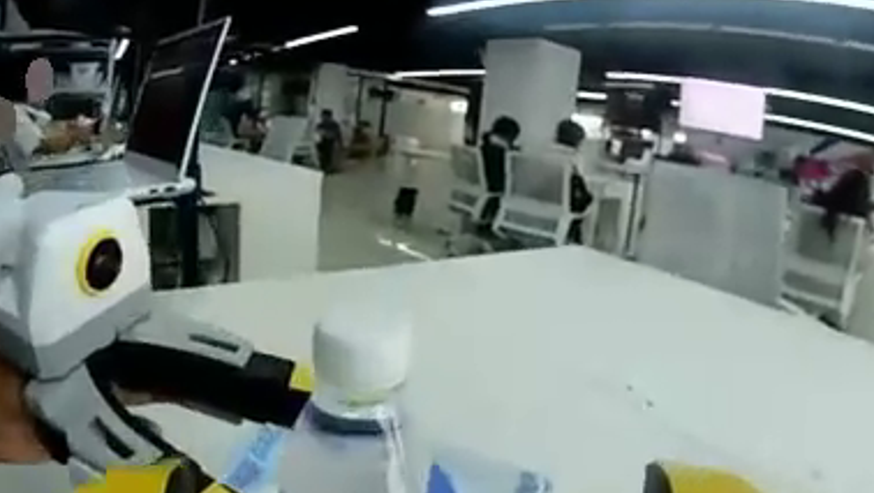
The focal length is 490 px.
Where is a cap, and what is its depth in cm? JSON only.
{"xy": [361, 341], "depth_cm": 14.8}
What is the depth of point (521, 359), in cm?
55.9
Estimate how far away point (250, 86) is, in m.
5.048
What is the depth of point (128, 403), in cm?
21.7
